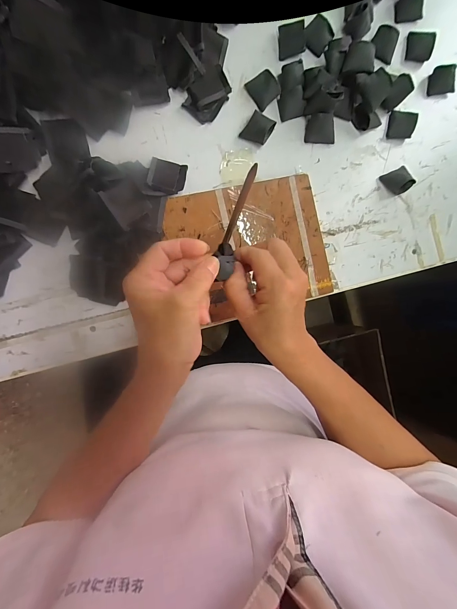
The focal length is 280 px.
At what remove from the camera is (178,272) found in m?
0.240

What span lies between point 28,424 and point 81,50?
4.050ft

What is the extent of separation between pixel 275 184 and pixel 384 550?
1.294ft

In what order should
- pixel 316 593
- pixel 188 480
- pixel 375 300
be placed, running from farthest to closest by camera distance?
1. pixel 375 300
2. pixel 188 480
3. pixel 316 593

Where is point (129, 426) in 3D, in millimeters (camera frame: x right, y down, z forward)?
(-81, 100, 228)

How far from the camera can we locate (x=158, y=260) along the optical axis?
22.6 centimetres

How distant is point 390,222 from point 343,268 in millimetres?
106

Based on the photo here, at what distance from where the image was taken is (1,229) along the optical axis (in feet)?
1.135

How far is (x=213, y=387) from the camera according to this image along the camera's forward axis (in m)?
0.362

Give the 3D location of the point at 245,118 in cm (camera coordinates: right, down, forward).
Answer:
(2.4, -26.7, 39.9)

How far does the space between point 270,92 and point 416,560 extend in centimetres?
51.3

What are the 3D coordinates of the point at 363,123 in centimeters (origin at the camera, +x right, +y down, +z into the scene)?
(20.1, -26.9, 41.3)

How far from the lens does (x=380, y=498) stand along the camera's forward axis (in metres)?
0.205

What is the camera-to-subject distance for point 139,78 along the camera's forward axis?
373 millimetres

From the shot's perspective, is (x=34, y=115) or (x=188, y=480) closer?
(x=188, y=480)

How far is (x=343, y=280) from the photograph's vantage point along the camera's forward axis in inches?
16.67

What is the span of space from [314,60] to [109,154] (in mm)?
335

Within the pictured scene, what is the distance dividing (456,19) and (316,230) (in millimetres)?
434

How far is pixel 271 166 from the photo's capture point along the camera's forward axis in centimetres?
40.9

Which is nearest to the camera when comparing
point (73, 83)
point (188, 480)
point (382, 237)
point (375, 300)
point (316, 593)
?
point (316, 593)

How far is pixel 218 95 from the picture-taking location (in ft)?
1.275

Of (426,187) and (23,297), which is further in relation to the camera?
(426,187)

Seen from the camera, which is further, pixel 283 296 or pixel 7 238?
pixel 7 238
